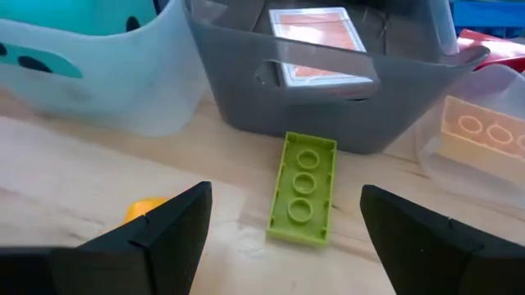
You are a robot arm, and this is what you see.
Along the gripper's forward direction, how far do the fingertips have left to the flat lime brick? Use a full sentence.
The approach-axis offset between the TCP and the flat lime brick is 4.2 centimeters.
In the gripper frame, how far must I translate up or down so I'm aligned with the grey bin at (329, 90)? Use a full sentence.
To bring the jaws onto the grey bin vertically in the wrist view, the gripper should travel 3.6 centimeters up.
sideways offset the flat lime brick vs gripper
Use a full sentence.
For the fingers to line up with the flat lime brick, the hand should shift 1.3 centimeters to the right.
Is the grey bin found on the right side of the jaws from the camera's view? (Y/N)
Y
